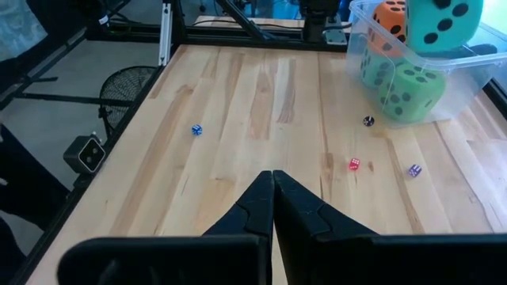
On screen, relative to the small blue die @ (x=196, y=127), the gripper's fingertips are lower.
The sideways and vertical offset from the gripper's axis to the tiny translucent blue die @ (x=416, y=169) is 24.6 centimetres right and 12.9 centimetres down.
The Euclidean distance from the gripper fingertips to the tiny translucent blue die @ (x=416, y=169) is 38.4 centimetres.
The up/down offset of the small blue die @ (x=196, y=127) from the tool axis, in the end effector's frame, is 9.1 centimetres down.
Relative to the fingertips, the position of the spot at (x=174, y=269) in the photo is lower.
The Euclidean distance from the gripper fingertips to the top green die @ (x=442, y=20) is 39.5 centimetres.
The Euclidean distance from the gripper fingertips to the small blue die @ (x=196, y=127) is 38.8 centimetres.
